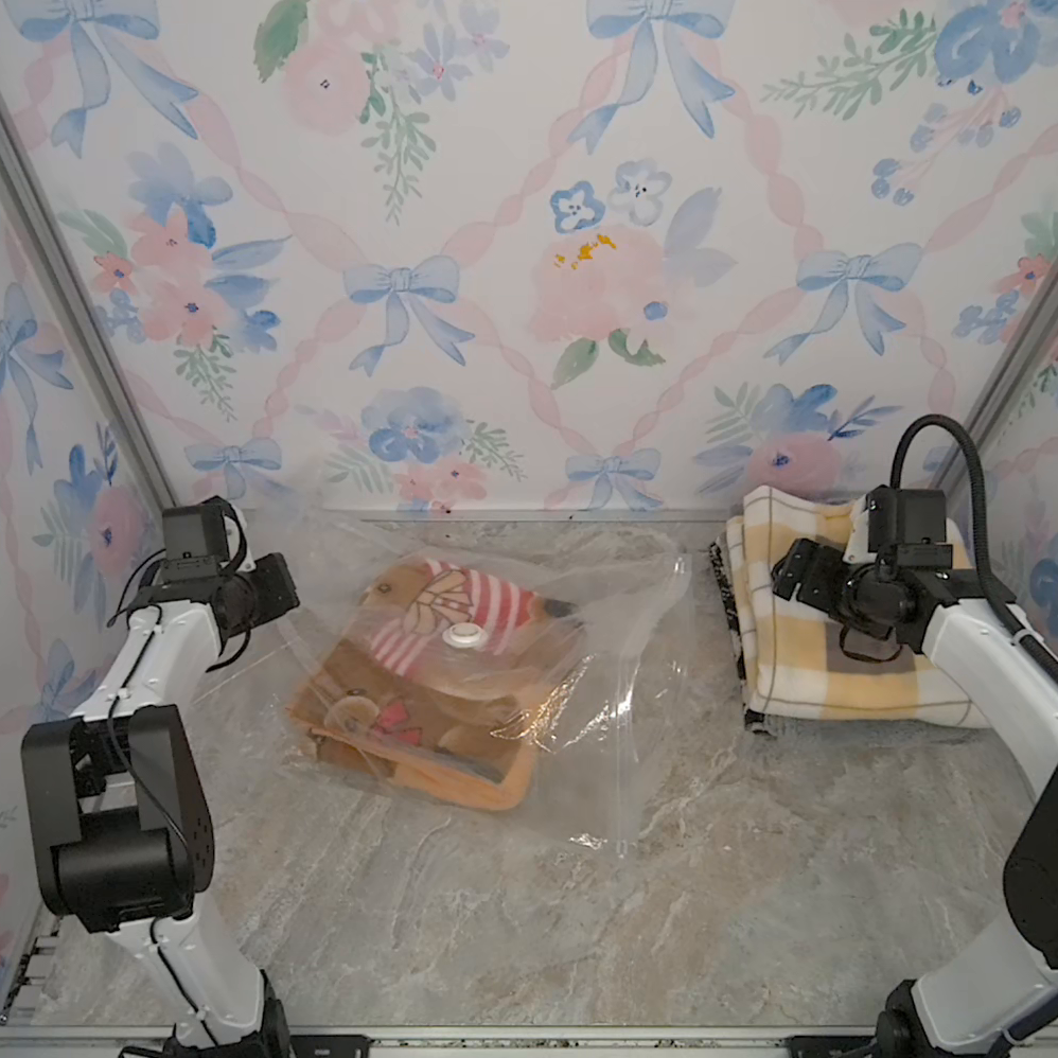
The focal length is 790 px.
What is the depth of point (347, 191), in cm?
90.2
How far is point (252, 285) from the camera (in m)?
0.984
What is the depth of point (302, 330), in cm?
103.1
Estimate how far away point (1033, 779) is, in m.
0.524
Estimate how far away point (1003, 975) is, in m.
0.560
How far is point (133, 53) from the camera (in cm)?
79.0
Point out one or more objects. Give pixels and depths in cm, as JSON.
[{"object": "clear plastic vacuum bag", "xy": [515, 677], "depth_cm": 84.9}, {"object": "white round bag valve", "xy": [455, 635], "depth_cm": 92.5}]
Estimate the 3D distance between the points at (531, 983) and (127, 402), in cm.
90.2
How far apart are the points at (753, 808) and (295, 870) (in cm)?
53.6
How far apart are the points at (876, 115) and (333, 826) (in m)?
0.980
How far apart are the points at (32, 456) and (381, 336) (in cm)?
44.3
